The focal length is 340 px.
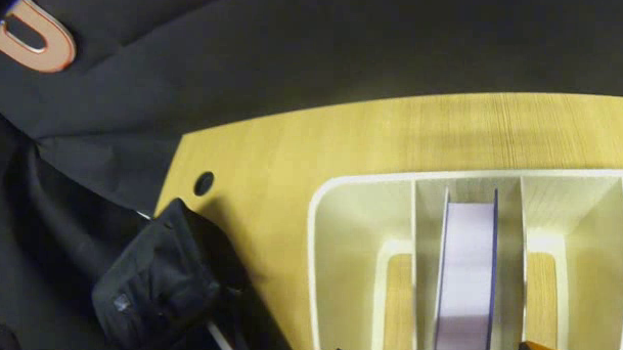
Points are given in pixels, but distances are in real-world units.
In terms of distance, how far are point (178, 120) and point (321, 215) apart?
51.2cm

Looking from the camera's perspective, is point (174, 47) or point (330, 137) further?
point (330, 137)

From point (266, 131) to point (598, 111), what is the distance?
0.582 meters

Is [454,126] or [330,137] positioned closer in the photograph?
[454,126]

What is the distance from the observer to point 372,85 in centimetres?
48.4

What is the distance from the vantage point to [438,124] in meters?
0.468

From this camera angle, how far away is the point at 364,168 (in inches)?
19.17

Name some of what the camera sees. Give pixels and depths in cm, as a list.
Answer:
- book [461,313]: 13.8 cm

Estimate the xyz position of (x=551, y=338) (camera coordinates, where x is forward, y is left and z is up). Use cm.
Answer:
(25.0, -26.0, -20.9)

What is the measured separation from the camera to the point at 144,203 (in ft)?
3.146

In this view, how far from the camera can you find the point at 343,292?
0.303m

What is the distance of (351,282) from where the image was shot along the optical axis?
0.322 meters

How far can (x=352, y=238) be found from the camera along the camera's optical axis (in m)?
0.330

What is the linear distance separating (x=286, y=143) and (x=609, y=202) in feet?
1.632

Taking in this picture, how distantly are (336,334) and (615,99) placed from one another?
1.844 ft

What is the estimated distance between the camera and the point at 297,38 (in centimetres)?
37.8

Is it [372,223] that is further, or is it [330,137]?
[330,137]

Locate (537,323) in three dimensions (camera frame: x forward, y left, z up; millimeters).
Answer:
(270, -248, -193)
